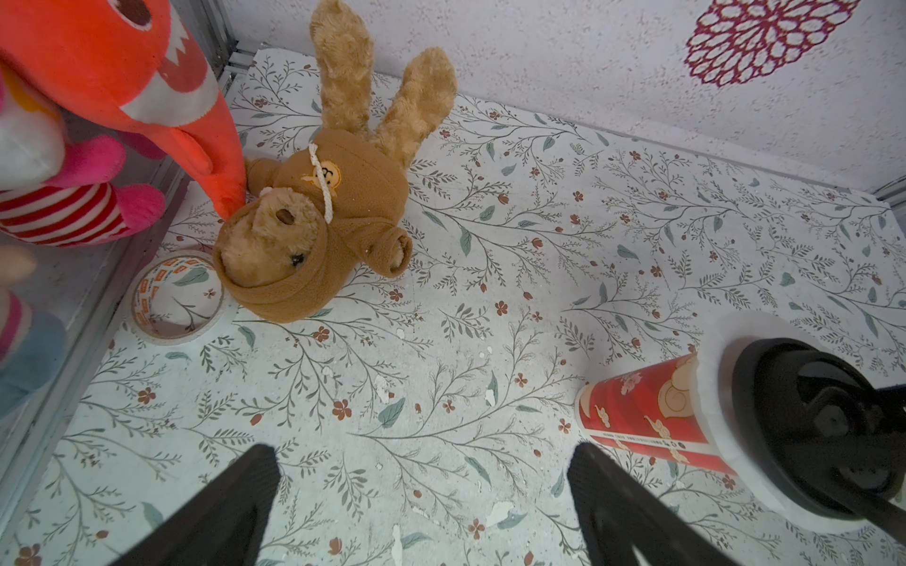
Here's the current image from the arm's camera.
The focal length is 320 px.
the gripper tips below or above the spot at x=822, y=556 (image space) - above
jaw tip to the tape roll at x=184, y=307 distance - 34.0 centimeters
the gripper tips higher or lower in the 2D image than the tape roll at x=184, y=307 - lower
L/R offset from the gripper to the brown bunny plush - 9.6 centimeters to the left
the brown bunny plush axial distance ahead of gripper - 20.1 centimeters
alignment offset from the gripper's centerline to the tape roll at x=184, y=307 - 25.1 centimeters to the left; 8.1 centimeters down
